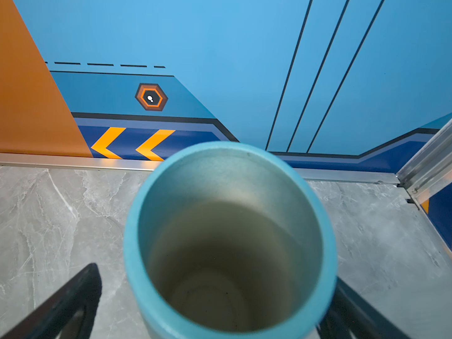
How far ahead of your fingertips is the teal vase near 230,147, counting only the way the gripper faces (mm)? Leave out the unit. 18
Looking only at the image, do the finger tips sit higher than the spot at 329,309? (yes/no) yes
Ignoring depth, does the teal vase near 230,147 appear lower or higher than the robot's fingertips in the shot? higher
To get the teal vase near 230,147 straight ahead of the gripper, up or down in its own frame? up
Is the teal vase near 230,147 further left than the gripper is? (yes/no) no
